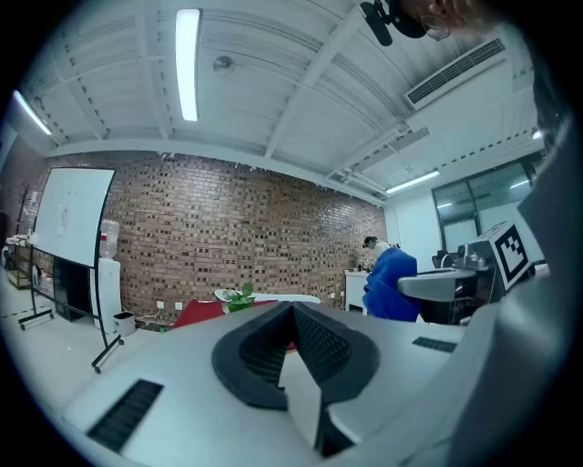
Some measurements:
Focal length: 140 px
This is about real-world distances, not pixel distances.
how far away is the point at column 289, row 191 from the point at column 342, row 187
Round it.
143cm
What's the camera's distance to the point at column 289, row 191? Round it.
251cm
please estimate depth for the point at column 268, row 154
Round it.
239cm
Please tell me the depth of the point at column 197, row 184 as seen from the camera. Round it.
181cm
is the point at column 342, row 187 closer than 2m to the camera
no
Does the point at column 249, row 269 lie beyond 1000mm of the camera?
yes
